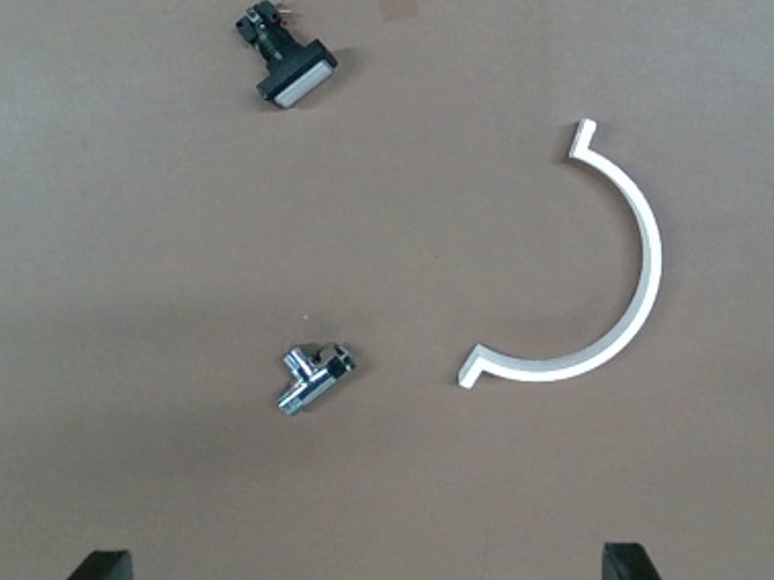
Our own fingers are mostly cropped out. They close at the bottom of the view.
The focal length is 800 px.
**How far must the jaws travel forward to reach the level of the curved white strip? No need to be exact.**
Roughly 37 centimeters ahead of the tips.

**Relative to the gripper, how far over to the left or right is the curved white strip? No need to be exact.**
Just about 8 centimeters right.

